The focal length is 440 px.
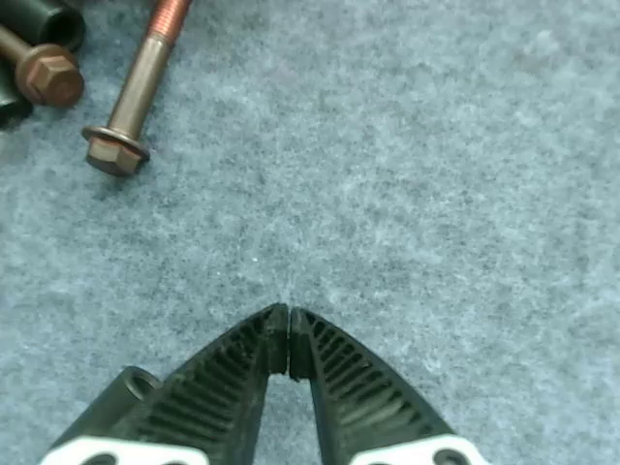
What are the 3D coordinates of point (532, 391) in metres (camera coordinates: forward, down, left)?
(0.134, 0.048, -0.064)

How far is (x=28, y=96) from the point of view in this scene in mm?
140

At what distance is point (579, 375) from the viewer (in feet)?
0.440

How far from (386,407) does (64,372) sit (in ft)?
0.348

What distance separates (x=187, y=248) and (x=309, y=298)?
0.043m

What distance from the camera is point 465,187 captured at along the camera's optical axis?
0.468 feet

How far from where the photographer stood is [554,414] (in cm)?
13.2

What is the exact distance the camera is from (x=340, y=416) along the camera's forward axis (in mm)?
85

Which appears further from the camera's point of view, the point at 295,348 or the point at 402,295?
the point at 402,295

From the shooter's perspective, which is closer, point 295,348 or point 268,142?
point 295,348

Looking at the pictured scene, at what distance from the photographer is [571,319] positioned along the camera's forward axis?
137 millimetres

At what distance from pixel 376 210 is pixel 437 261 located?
0.025 m

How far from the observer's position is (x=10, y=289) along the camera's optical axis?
5.54 inches

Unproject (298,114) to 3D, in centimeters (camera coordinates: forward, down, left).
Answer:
(14.7, -4.0, 0.7)

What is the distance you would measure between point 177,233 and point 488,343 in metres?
0.105

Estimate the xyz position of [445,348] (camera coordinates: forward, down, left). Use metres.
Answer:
(0.136, 0.036, -0.039)

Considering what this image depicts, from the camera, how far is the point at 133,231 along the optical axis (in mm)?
143

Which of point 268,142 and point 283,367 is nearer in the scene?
point 283,367

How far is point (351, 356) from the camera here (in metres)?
0.102

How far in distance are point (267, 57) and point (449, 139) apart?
6.8 cm
